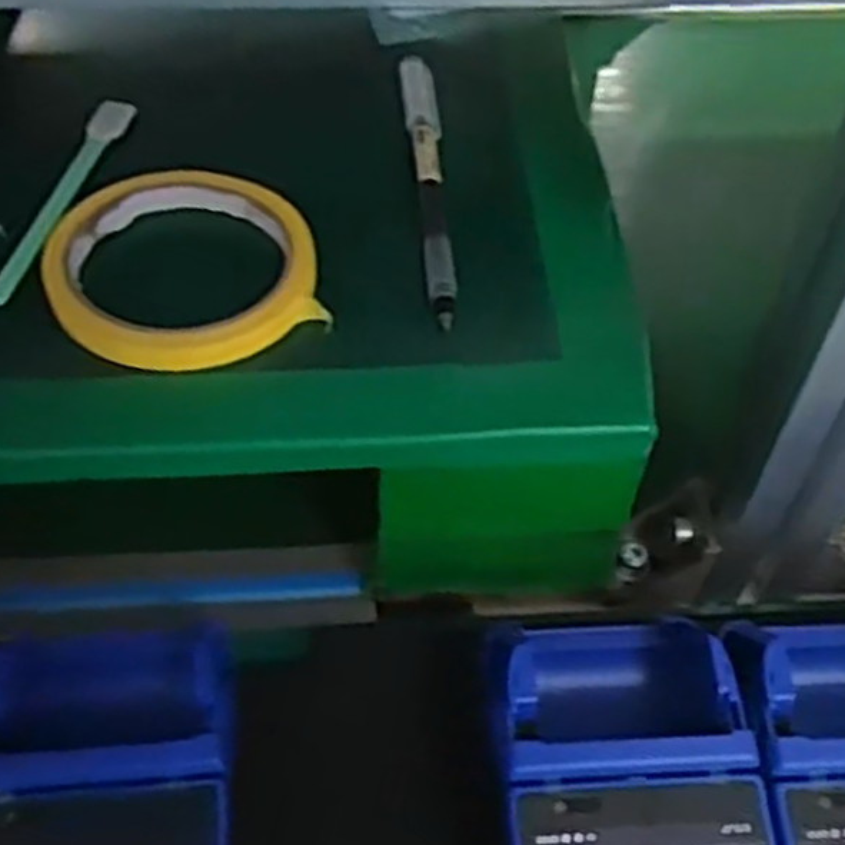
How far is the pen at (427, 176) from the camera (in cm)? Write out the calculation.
Edges: (413, 54), (448, 330)
Real span across the view ≈ 10.5 cm
Apparent span = √((448 - 413)² + (330 - 54)²) = 278 px
Focal length ≈ 1070 px
Distance from the camera = focal length · real span / apparent span = 1070 · 10.5 / 278 = 40.4 cm
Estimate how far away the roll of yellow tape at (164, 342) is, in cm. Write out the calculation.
Edges: (40, 271), (317, 271)
Real span across the view ≈ 9.5 cm
Apparent span = 317 - 40 = 277 px
Distance from the camera = focal length · real span / apparent span = 1070 · 9.5 / 277 = 36.7 cm
